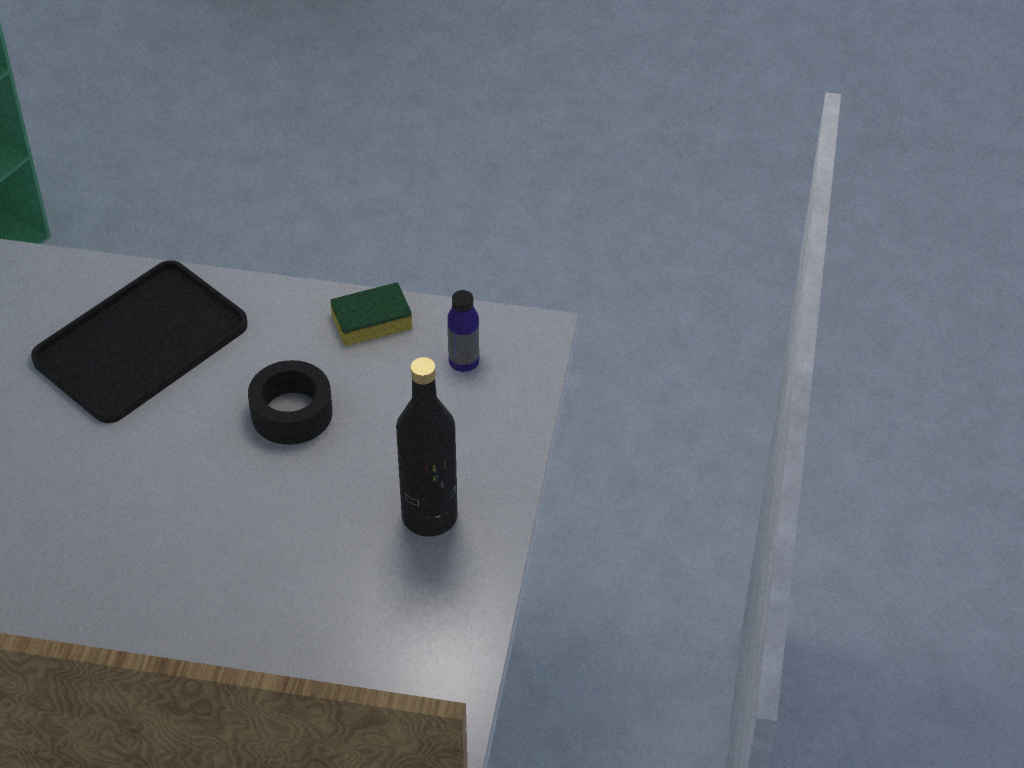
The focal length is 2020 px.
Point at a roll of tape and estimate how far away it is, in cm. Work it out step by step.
Pixel: (291, 421)
Edges: (284, 361), (296, 443)
Size in pixels = √((296 − 284)² + (443 − 361)²) = 83 px
Physical size ≈ 12.2 cm
Distance from the camera = focal length × physical size / size in pixels = 2020 × 12.2 / 83 = 296.9 cm
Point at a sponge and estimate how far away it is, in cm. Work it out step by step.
Pixel: (371, 314)
Edges: (335, 323), (407, 304)
Size in pixels = √((407 − 335)² + (323 − 304)²) = 74 px
Physical size ≈ 11.0 cm
Distance from the camera = focal length × physical size / size in pixels = 2020 × 11.0 / 74 = 300.3 cm
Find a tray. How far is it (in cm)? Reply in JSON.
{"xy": [139, 341], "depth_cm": 294.2}
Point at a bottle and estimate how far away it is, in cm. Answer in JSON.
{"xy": [463, 332], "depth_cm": 284.6}
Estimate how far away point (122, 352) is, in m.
2.93
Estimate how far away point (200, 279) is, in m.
3.01
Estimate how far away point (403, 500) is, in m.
2.69
